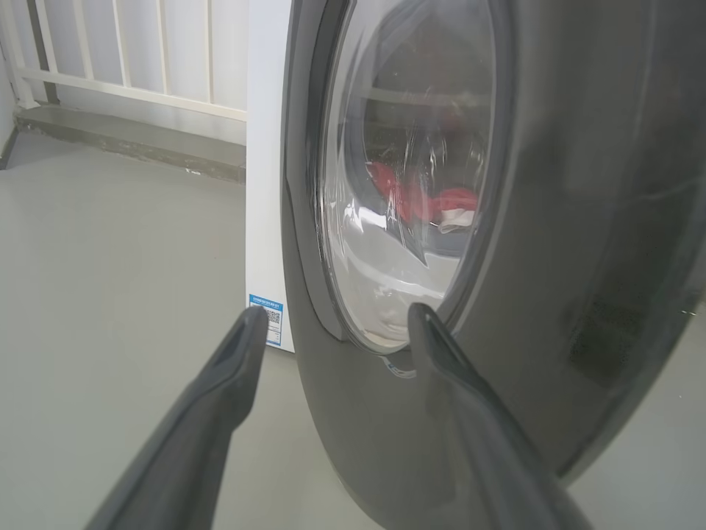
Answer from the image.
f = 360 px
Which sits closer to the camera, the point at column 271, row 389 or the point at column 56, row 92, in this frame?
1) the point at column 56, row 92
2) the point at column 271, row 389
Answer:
2)
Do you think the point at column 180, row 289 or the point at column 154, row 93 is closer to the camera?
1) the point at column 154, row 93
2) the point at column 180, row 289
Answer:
2)
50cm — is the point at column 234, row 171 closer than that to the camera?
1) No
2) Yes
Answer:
1)
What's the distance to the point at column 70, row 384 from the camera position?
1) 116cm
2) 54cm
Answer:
2)
